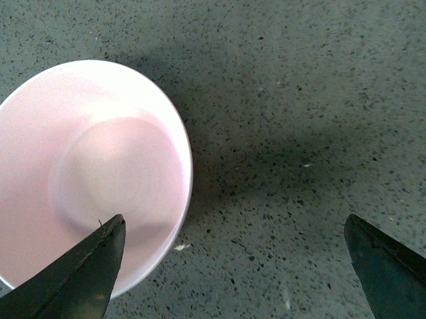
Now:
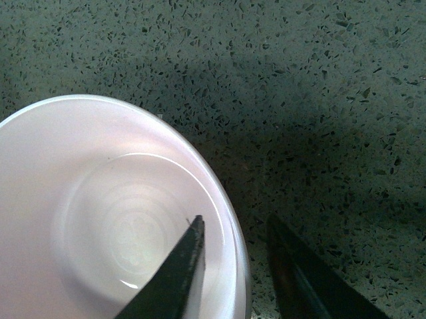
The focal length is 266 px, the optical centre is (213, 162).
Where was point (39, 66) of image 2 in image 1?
out of view
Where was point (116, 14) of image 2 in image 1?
out of view
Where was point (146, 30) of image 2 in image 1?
out of view
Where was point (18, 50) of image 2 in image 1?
out of view
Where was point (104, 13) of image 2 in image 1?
out of view
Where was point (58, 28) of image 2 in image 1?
out of view
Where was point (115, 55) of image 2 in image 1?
out of view
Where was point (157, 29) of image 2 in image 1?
out of view
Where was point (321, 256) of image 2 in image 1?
on the gripper
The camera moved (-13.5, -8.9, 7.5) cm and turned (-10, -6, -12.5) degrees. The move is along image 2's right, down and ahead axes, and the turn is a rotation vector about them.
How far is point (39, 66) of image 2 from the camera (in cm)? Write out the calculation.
In image 1: out of view, so can't triangulate
Depth by eye ≈ 14.7 cm
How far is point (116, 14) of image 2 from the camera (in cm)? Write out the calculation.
In image 1: out of view, so can't triangulate
Depth by eye ≈ 13.6 cm
